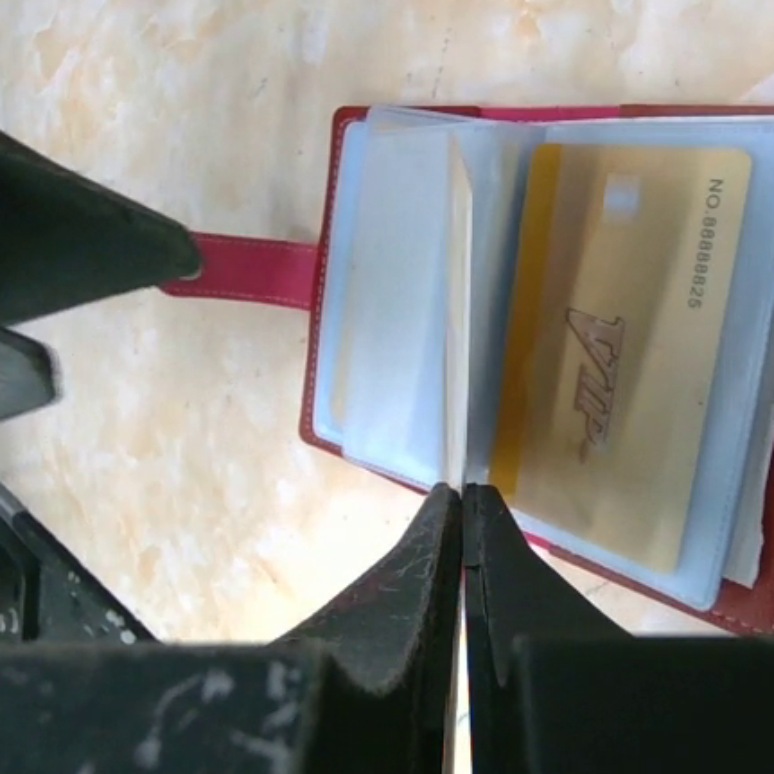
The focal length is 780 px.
To get to the red card holder at (268,272) in this view, which way must the yellow credit card slide, left or right? -> left
So to get the red card holder at (268,272) to the yellow credit card, are we moving it closer to the camera or farther from the camera? -> closer
